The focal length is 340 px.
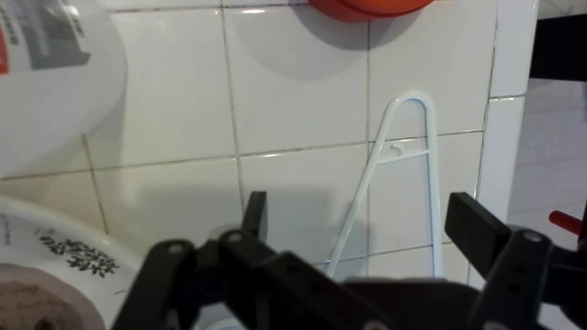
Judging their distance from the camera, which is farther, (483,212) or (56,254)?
(56,254)

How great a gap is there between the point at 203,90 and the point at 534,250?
23.3cm

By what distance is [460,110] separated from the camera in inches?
11.95

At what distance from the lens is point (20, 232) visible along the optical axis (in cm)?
24.4

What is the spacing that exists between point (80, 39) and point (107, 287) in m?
0.196

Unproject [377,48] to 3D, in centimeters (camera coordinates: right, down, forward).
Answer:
(6.8, -9.6, 27.6)

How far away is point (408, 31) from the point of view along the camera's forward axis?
0.907 feet

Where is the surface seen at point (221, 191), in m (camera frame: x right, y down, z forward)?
(-0.063, 0.022, 0.289)

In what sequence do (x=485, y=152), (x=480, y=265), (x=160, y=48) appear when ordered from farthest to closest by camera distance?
(x=485, y=152), (x=160, y=48), (x=480, y=265)

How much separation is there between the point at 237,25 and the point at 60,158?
170 millimetres

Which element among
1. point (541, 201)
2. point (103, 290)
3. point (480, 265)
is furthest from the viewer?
point (541, 201)

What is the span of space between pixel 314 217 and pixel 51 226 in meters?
0.197

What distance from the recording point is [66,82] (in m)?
0.159

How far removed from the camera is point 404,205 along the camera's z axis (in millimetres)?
322

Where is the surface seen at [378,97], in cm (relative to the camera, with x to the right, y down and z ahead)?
(7.2, -5.8, 28.8)

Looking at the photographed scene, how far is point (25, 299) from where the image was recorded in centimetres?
27.0

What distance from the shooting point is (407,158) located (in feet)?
1.012

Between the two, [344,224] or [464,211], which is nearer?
[464,211]

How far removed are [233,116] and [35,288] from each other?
0.209m

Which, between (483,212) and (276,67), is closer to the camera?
(483,212)

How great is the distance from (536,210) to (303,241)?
1322 millimetres

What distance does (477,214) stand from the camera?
0.134m

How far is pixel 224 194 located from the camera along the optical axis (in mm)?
290
